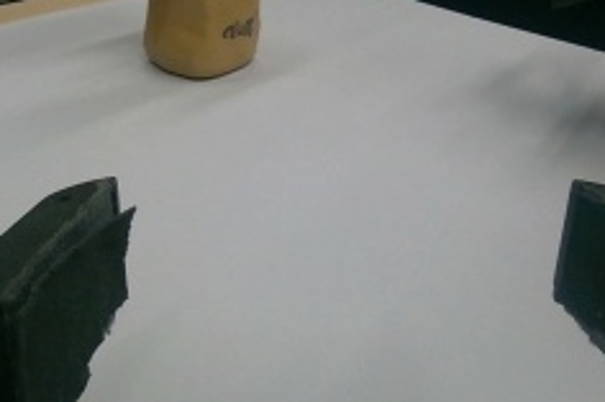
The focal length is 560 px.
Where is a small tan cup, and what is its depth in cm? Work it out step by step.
Location: (203, 1)
Opposite edges: (149, 6), (256, 14)
Apparent size = sqrt((256 - 149)^2 + (14 - 6)^2) = 107 px
Real size ≈ 7.3 cm
Distance from the camera = focal length * real size / apparent size = 560 * 7.3 / 107 = 38.2 cm
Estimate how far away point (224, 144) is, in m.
0.319
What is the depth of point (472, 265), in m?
0.256
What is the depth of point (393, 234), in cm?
26.8
